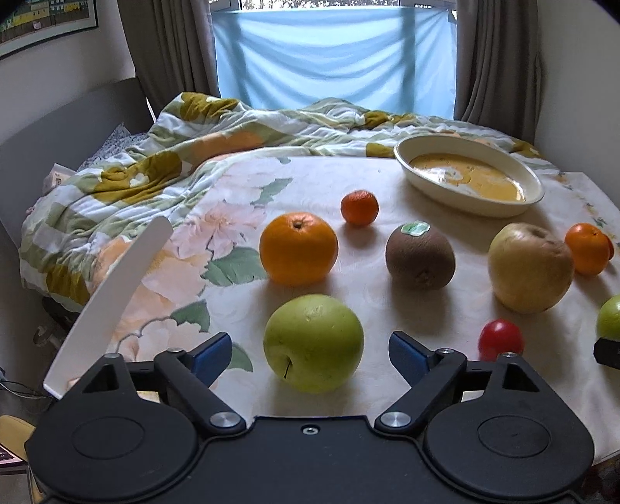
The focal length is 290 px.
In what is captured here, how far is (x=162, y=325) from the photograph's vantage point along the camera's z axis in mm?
198

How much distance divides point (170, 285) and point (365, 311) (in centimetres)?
16.2

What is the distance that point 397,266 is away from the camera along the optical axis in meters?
0.190

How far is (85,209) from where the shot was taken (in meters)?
0.644

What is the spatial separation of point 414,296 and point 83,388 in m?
0.203

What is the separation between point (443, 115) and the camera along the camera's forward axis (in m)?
1.324

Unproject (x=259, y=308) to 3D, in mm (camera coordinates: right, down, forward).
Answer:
(-37, 27, 206)

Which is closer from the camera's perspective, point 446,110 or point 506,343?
point 506,343

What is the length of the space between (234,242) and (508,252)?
0.746 feet

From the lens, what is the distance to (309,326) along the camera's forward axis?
137mm

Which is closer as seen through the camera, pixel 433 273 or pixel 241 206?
pixel 433 273

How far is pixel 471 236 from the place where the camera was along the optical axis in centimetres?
24.5

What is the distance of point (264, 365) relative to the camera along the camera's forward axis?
0.172 metres

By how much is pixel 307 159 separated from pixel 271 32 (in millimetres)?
1332

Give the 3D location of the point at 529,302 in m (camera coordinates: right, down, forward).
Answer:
(0.150, 0.022, 0.155)

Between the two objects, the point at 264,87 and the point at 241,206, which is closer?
the point at 241,206

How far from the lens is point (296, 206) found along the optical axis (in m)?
0.300

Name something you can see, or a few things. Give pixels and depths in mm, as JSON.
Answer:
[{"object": "brownish apple", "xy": [530, 267], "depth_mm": 147}, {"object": "green apple", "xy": [313, 343], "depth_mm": 133}, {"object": "kiwi", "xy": [419, 256], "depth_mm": 183}, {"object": "small mandarin", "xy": [359, 207], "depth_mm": 250}, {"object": "rumpled flowered duvet", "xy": [155, 155], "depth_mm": 817}]
